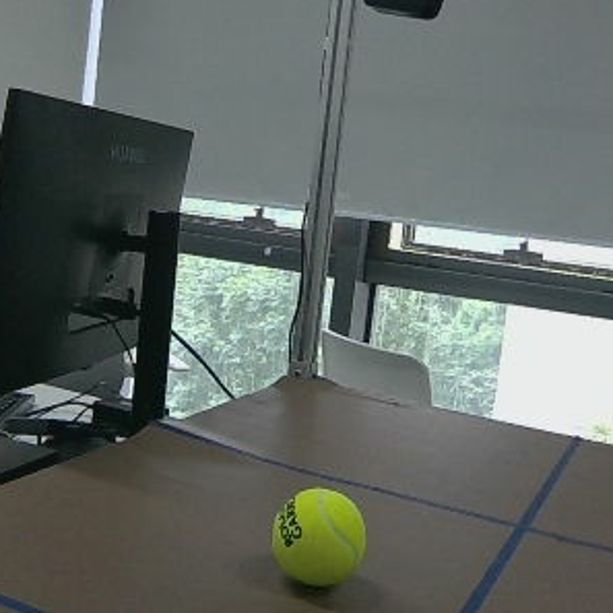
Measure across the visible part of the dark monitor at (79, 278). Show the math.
Actual size ≈ 31.2 cm
Opposite edges: (63, 376), (107, 112)
Apparent size = √((107 − 63)² + (376 − 112)²) = 268 px
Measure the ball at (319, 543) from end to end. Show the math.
Actual size ≈ 6.7 cm
Opposite edges: (319, 488), (319, 587)
Apparent size = 587 − 488 = 99 px
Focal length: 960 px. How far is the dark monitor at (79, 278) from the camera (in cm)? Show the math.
Depth = focal length × actual size / apparent size = 960 × 31.2 / 268 = 111.8 cm
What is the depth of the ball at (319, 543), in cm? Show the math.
Depth = focal length × actual size / apparent size = 960 × 6.7 / 99 = 65.0 cm
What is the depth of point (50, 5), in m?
2.68
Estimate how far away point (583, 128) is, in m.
2.36
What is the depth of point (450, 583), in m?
0.73
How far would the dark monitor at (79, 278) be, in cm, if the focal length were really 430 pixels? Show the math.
Depth = focal length × actual size / apparent size = 430 × 31.2 / 268 = 50.1 cm
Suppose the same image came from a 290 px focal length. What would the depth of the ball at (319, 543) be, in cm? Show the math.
Depth = focal length × actual size / apparent size = 290 × 6.7 / 99 = 19.6 cm
